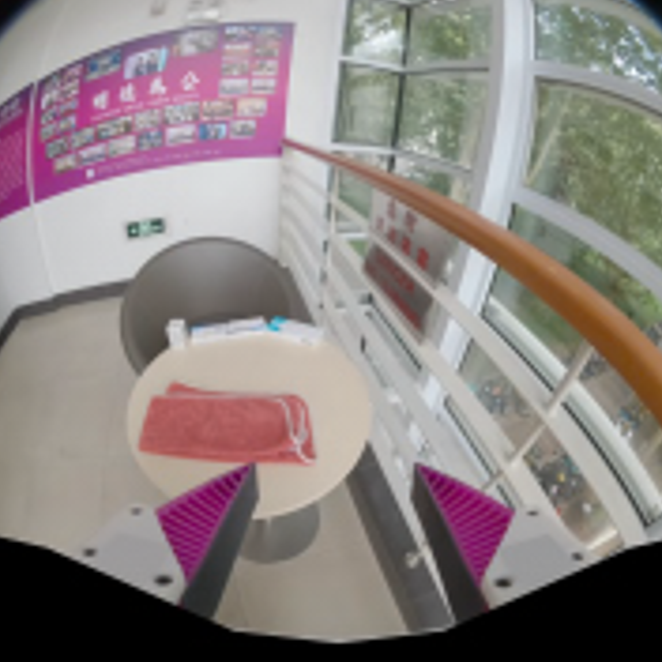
Distance of the spot at pixel (80, 472) from the lens?
3.8ft.

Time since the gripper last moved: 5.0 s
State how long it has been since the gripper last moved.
It has been 5.0 s since the gripper last moved.

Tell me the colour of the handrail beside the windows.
Orange-brown

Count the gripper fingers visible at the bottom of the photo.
Two

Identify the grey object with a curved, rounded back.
It is a chair.

Checking: how far is the pink towel at (231, 423) from my camera right now?
The depth is 2.2ft.

